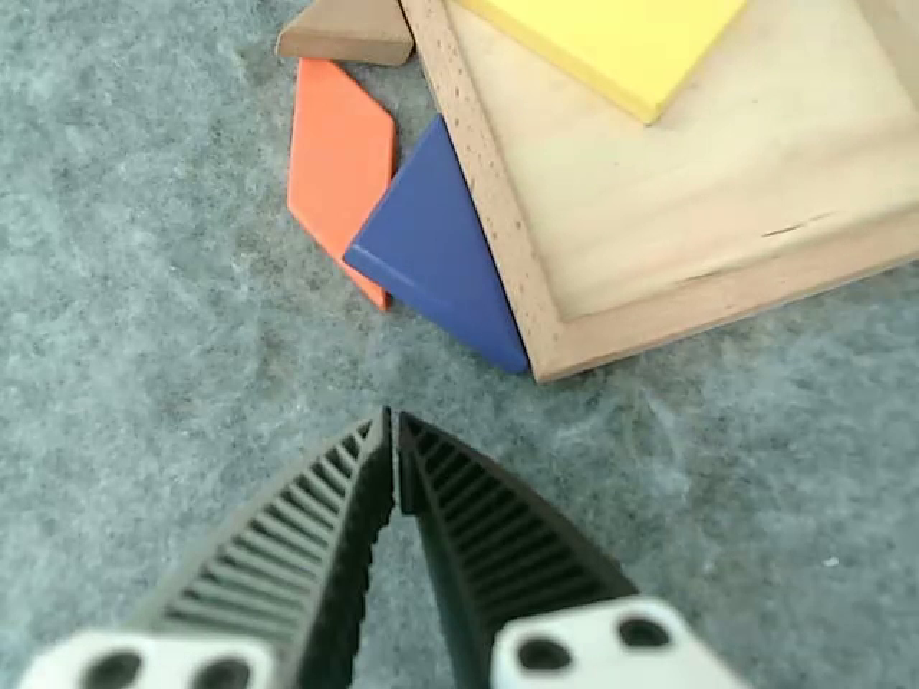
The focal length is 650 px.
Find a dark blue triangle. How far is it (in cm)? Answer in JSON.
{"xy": [431, 244], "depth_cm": 13.5}
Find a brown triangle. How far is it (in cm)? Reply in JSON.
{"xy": [349, 27], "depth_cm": 15.1}
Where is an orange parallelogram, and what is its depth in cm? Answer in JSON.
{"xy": [341, 172], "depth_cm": 14.8}
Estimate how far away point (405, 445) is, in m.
0.115
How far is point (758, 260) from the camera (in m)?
0.135
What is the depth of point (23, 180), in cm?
15.2
